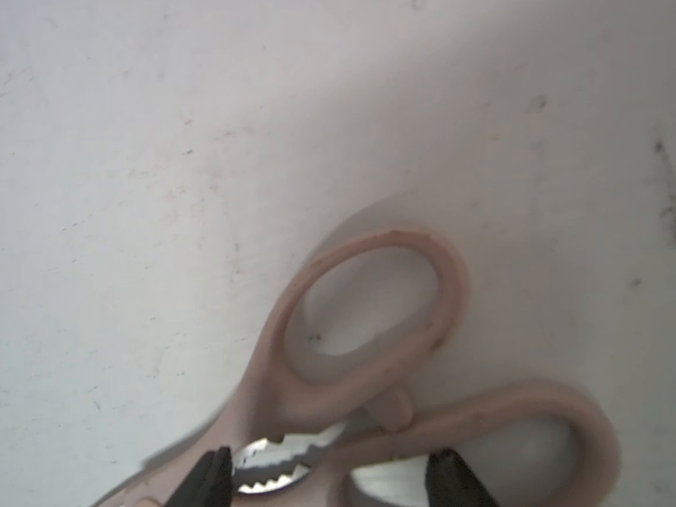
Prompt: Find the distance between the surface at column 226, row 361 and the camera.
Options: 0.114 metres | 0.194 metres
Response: 0.114 metres

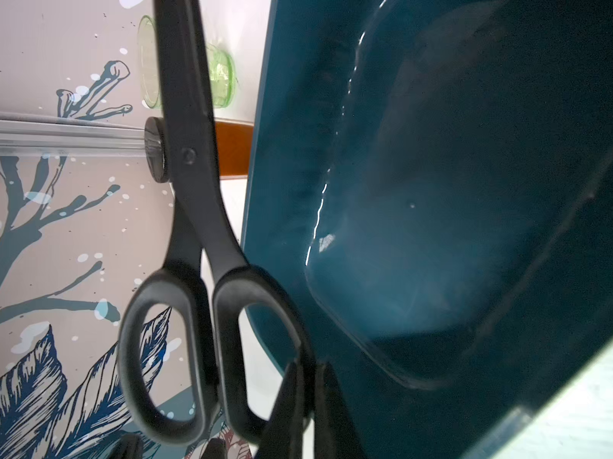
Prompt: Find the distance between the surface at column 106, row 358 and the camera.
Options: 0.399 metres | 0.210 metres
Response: 0.399 metres

